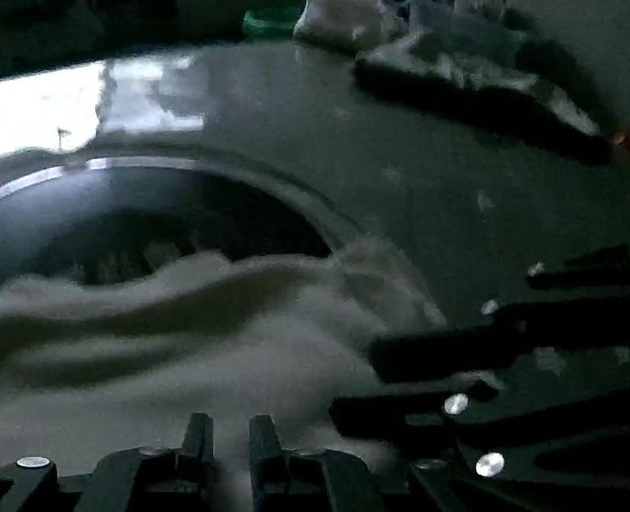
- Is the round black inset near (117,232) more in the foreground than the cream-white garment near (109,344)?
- no
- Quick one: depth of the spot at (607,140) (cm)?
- 55.4 cm
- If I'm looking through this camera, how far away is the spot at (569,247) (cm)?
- 36.5 cm
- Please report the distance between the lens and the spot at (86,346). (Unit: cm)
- 20.1 cm
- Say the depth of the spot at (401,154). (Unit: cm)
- 43.6 cm
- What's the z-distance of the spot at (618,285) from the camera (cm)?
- 15.9 cm
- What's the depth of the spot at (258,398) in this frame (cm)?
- 18.9 cm
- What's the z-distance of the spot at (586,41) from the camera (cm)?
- 151.5 cm
